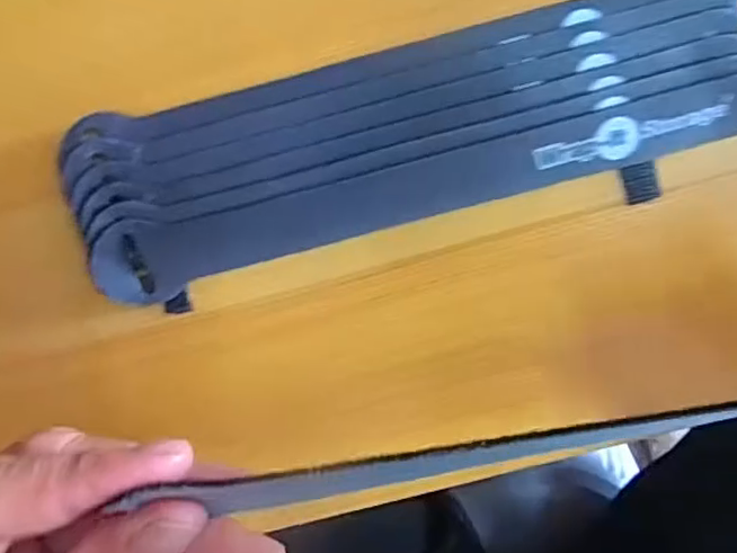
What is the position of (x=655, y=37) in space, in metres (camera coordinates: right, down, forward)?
(0.082, -0.069, 0.185)

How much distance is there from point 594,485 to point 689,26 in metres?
0.317

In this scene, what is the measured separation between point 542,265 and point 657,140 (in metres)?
0.050

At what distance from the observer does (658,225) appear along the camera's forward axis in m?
0.200

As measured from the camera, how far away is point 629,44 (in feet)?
0.609

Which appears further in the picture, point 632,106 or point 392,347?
point 392,347

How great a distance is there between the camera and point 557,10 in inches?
7.43

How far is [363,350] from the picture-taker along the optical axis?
211 mm

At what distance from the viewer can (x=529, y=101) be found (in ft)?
0.625

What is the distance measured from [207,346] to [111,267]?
3.8 cm

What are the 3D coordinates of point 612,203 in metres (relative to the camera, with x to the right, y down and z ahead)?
(0.074, -0.023, 0.200)

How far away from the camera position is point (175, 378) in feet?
0.723

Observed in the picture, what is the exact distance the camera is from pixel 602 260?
0.669 feet

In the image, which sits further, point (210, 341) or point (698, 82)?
point (210, 341)

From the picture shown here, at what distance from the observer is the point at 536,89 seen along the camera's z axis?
19.0cm

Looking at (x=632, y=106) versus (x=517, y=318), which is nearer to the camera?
(x=632, y=106)

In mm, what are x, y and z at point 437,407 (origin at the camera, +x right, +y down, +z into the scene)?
(22, 40, 213)

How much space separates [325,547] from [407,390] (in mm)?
185

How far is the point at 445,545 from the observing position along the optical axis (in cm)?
37.6

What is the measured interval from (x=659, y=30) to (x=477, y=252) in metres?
0.082

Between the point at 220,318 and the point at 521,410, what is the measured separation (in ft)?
0.323
